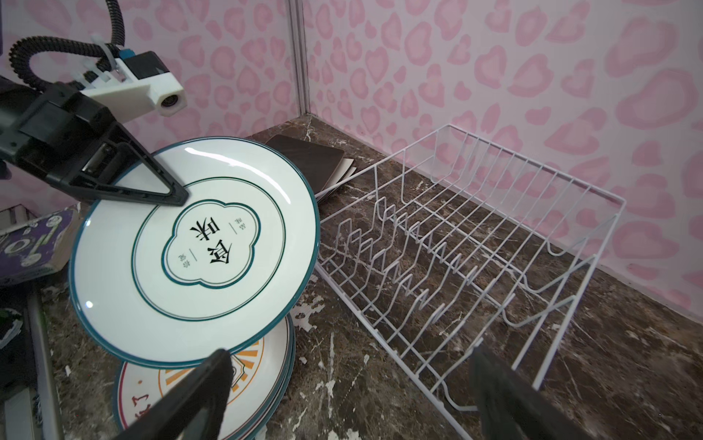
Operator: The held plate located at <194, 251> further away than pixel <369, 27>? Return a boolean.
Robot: False
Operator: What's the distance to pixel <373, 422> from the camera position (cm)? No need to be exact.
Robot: Approximately 29 cm
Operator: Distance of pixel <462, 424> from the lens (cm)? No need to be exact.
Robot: Approximately 29 cm
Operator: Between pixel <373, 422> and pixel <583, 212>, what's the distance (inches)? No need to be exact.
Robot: Approximately 20 in
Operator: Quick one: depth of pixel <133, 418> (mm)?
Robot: Approximately 264 mm
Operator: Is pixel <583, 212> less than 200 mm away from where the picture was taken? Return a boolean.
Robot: False
